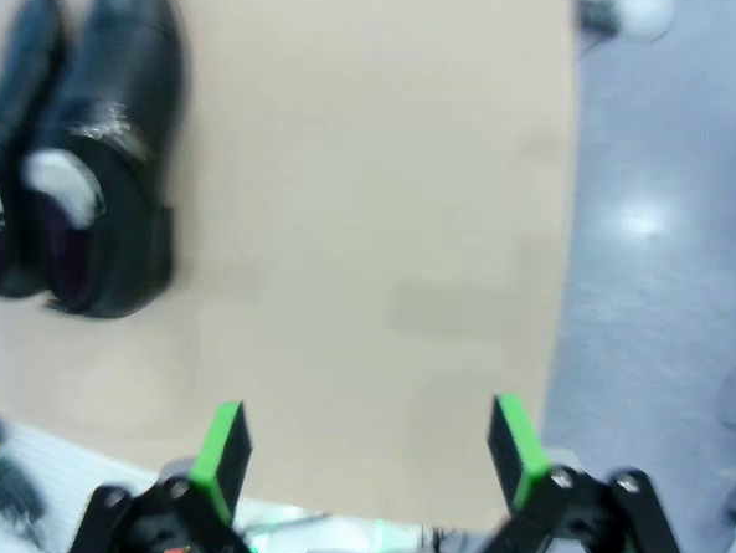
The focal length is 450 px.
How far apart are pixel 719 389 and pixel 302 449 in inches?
59.01

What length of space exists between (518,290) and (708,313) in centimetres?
126.5

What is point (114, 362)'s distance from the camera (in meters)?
0.349

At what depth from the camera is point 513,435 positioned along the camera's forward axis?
0.108 m

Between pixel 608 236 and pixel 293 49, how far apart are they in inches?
43.64

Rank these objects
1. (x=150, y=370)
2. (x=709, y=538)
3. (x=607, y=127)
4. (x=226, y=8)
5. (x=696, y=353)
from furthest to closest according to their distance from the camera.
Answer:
(x=709, y=538) > (x=696, y=353) > (x=607, y=127) > (x=150, y=370) > (x=226, y=8)

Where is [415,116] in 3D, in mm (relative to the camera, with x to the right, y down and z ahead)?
(30, -102, 275)

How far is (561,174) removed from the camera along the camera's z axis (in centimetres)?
27.0

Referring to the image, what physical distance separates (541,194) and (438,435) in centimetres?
18.8

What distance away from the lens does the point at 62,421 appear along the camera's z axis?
38.0 centimetres

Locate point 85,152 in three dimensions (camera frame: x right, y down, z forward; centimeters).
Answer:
(-16.2, -7.2, 21.7)

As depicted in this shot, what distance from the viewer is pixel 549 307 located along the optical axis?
28.9 cm

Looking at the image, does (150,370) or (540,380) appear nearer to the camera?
(540,380)

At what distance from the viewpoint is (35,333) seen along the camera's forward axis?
1.180 ft

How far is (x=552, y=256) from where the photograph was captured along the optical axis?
28.2 cm

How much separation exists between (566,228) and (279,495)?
0.314 metres

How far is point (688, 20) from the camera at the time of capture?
36.86 inches

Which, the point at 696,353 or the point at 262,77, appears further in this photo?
the point at 696,353

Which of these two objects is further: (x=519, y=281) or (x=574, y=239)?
(x=574, y=239)

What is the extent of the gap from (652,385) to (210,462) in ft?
4.776

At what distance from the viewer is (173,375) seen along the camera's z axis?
342 millimetres

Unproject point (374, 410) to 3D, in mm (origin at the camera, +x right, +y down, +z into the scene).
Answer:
(5, 99, 324)

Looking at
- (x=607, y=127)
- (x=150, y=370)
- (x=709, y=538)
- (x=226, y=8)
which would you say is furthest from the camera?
(x=709, y=538)
